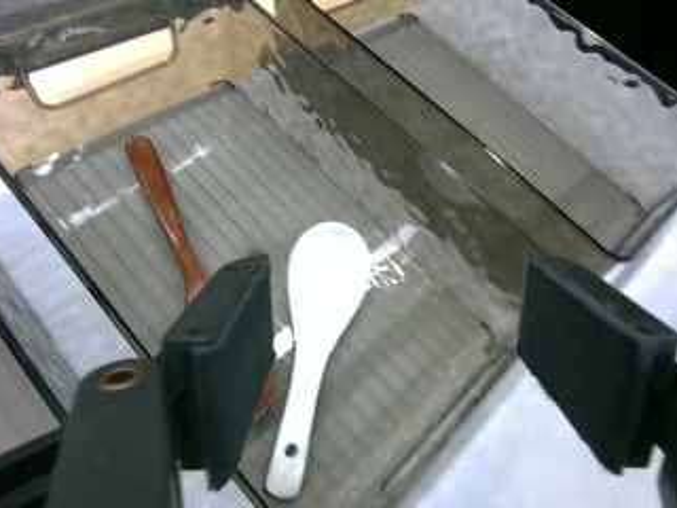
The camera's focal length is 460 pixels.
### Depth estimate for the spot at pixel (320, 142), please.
~29.2 cm.

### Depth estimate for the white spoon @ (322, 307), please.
~23.7 cm.

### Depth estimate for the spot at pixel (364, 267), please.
~24.8 cm.

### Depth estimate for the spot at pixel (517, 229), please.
~20.8 cm.

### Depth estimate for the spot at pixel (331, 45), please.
~26.7 cm.

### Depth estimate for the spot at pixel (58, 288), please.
~24.2 cm.

